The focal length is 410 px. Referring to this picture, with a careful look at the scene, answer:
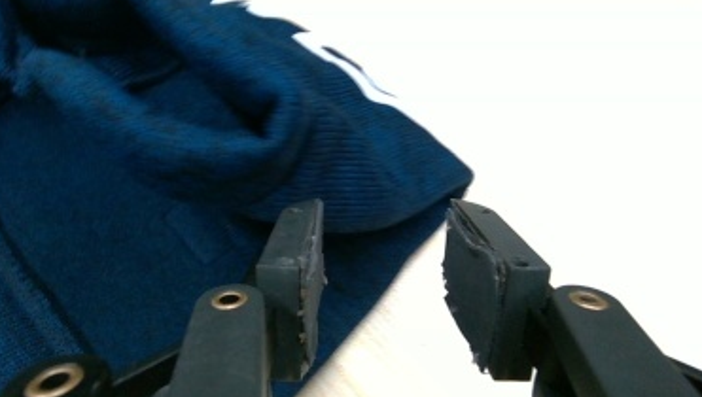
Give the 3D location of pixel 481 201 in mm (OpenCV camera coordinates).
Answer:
(64, 2, 201)

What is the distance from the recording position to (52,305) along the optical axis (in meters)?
0.155

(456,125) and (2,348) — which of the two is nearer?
(2,348)

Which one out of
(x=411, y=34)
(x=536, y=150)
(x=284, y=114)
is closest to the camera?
(x=284, y=114)

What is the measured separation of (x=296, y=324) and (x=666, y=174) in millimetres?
227

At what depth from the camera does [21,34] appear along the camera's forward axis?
0.543 feet

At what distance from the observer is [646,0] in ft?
0.990

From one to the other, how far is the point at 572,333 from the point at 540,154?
17.7cm

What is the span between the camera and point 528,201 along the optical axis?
0.665 feet

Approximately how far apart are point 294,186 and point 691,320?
17.7cm

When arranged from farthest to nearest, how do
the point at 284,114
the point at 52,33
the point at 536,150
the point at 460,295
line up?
the point at 536,150 > the point at 52,33 > the point at 284,114 > the point at 460,295

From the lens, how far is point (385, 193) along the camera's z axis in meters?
0.163

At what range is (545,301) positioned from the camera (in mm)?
73

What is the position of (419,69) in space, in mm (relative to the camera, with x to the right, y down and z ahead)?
(41, -78, 250)

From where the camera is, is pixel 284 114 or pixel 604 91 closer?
pixel 284 114

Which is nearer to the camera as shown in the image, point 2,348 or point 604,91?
point 2,348

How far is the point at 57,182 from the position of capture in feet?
0.625

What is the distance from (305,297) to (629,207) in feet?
0.639

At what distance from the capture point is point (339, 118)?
154mm

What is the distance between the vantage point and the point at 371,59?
0.253 meters

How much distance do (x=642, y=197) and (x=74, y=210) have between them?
10.72 inches

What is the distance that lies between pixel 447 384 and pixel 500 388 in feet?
0.067

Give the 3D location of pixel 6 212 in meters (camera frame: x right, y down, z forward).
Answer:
(-0.153, 0.006, 0.181)
